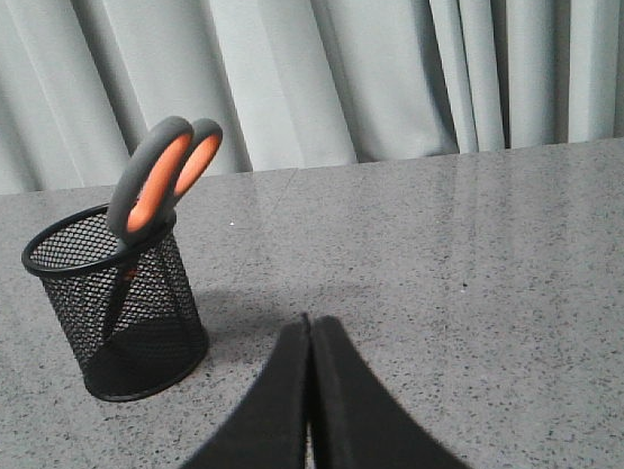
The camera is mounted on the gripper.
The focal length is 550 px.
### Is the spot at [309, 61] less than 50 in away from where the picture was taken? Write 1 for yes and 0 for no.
1

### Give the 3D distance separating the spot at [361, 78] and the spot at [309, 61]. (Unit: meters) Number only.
0.067

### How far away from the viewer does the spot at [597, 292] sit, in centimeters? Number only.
35.0

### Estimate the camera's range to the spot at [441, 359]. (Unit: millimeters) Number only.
324

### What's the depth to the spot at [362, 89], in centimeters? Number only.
63.3

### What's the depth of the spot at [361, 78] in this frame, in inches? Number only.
24.7

